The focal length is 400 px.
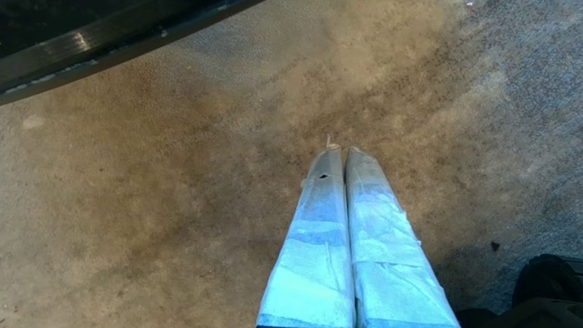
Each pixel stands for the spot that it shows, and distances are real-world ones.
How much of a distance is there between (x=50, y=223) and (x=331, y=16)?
0.46 metres

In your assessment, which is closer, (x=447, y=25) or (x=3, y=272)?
(x=447, y=25)

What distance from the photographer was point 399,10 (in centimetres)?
48.1

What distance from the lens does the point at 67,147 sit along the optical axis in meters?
0.52

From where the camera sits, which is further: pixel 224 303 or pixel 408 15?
pixel 224 303

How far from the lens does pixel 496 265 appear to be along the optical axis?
0.53 metres

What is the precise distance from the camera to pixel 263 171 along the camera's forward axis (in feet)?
1.70

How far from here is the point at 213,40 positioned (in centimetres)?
49.5

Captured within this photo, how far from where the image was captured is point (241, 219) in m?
0.53

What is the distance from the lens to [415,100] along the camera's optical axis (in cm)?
49.7

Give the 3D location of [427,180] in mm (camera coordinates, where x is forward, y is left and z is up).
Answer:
(512, -178, -21)

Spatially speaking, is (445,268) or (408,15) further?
(445,268)

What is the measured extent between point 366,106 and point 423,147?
0.299 feet

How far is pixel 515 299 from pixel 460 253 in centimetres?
10.0

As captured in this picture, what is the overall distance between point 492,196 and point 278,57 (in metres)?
0.33

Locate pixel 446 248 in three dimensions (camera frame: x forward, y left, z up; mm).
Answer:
(525, -210, -115)

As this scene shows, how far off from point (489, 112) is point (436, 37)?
117mm

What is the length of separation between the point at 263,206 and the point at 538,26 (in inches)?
16.12

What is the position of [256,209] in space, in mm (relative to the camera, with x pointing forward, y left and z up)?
(526, 46, -61)

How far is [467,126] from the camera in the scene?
0.50 m

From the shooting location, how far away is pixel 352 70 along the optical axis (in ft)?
1.62
